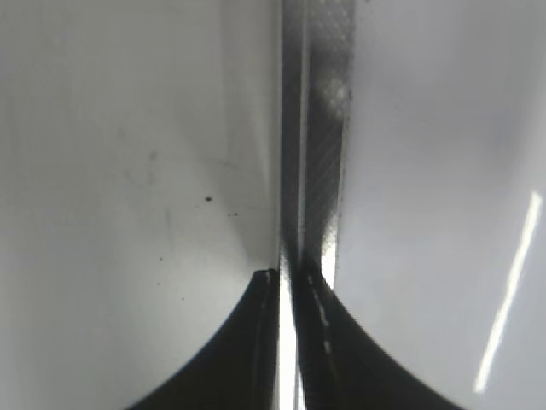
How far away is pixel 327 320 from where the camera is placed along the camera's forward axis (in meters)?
0.090

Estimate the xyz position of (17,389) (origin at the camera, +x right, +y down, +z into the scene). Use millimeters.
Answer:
(-83, 65, 137)

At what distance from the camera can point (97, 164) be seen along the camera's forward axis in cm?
10.6

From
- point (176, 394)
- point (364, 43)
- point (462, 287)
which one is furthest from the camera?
point (462, 287)

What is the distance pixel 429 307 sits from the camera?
130 mm

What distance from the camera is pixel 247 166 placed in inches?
4.36

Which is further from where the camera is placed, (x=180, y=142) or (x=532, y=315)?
(x=532, y=315)

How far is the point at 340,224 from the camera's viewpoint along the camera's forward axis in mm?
116

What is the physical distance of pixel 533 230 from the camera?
120mm

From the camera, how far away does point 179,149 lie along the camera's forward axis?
0.105 meters

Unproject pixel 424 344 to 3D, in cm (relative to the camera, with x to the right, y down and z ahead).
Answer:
(4.9, 4.9, 13.6)

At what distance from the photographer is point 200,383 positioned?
2.68 inches

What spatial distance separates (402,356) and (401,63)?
0.304ft

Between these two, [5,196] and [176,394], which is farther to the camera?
[5,196]

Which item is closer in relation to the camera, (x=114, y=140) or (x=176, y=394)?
(x=176, y=394)

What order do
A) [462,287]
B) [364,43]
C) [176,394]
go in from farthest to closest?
1. [462,287]
2. [364,43]
3. [176,394]

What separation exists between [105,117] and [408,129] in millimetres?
75

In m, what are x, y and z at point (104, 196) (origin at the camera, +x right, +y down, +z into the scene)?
(-0.043, 0.001, 0.108)

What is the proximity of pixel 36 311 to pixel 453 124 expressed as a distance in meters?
0.126

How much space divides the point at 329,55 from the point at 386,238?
2.09 inches

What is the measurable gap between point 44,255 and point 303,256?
71 millimetres

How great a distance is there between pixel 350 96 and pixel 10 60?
8.0cm

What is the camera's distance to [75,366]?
13.2 centimetres
